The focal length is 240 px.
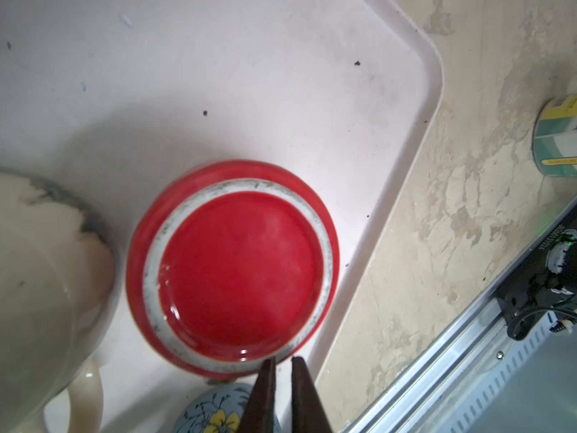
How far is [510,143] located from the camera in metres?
0.251

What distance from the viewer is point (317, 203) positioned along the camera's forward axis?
3.73 inches

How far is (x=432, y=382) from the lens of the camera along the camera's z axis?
0.876ft

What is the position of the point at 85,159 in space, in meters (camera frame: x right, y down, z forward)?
(-0.118, -0.031, 0.138)

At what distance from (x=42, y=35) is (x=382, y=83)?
21.6 cm

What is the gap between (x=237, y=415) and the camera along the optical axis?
0.538 ft

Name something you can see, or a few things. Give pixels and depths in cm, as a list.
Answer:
- cream mug [8, 280]: 7.3 cm
- red mug [231, 268]: 9.1 cm

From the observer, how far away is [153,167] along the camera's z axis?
0.149m

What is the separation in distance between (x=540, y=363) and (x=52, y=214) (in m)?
0.506

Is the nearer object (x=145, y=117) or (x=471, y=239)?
(x=145, y=117)

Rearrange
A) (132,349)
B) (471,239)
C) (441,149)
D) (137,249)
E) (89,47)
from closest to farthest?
(137,249) < (89,47) < (132,349) < (441,149) < (471,239)

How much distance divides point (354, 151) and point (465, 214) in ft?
0.470

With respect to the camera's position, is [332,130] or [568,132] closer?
[332,130]

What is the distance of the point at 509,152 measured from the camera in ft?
0.828

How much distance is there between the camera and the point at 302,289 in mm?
101

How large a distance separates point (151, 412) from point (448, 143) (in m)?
0.315

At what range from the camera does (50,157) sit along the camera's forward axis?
0.132m

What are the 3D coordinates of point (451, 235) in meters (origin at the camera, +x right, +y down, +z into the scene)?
(0.161, 0.018, 0.243)
